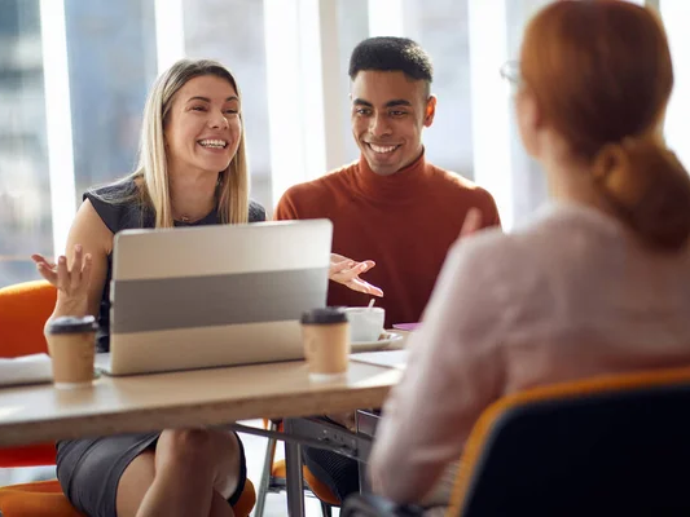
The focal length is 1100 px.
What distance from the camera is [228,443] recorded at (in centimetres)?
227

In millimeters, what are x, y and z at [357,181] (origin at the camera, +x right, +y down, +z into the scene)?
(37, -220, 3127)

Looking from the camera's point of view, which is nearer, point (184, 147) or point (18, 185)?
point (184, 147)

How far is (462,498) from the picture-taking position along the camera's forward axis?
1.08m

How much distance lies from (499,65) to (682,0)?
2.96ft

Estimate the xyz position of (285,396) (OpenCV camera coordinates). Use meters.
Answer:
(-0.09, 0.20, 1.57)

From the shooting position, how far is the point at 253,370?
1805 mm

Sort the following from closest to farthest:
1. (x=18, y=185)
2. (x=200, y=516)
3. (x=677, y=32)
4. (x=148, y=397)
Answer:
(x=148, y=397) < (x=200, y=516) < (x=18, y=185) < (x=677, y=32)

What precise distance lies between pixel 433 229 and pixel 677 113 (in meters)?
2.42

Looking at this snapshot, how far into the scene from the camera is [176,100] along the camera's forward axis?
2.79m

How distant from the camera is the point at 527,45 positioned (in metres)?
1.25

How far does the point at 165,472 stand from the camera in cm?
201

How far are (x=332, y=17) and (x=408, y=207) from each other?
1616mm

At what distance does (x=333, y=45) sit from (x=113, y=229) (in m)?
2.15

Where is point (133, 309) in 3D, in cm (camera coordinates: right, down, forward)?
(-33, 8, 174)

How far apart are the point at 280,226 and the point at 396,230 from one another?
4.24ft

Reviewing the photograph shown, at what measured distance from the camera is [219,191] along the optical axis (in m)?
2.78

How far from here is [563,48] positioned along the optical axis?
122cm

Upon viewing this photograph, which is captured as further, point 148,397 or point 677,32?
point 677,32

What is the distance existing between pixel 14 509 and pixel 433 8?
3217 millimetres

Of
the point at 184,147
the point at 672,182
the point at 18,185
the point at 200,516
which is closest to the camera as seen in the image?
the point at 672,182

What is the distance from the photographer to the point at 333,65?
4.48 meters

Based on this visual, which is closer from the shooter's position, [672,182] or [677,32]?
[672,182]
